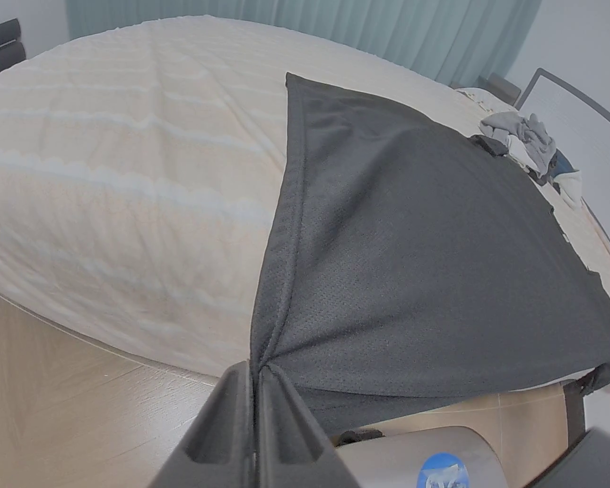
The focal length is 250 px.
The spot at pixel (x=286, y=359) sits 4.6 inches from the camera.
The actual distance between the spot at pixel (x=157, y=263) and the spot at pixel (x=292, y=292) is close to 3.9 inches.
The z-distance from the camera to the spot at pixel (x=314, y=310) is 5.2 inches.
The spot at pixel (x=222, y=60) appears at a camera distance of 13.8 inches.
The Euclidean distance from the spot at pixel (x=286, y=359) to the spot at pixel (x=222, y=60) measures 18.2 inches.
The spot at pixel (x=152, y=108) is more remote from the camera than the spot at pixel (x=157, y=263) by 1.8 inches.
